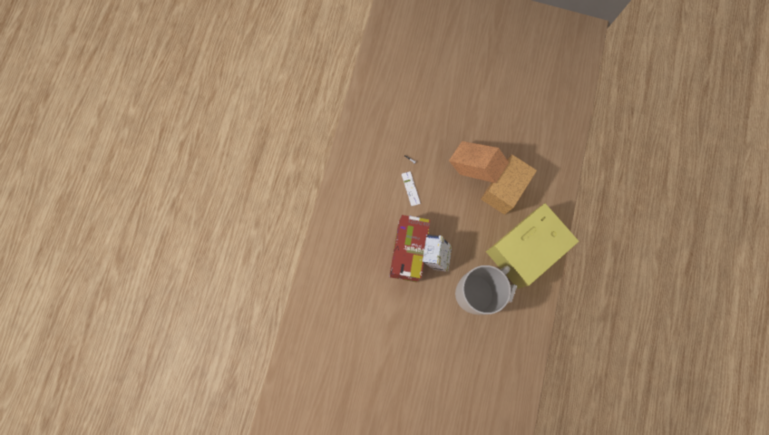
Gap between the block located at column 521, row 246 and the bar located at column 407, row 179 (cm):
17
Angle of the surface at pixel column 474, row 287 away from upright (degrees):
90
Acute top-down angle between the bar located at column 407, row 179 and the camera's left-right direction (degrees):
74
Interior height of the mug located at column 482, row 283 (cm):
10
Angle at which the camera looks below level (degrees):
77
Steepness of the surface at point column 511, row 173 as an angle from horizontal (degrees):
0
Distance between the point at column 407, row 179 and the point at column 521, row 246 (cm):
27
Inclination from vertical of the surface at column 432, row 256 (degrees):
67
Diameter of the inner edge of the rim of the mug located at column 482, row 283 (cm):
9
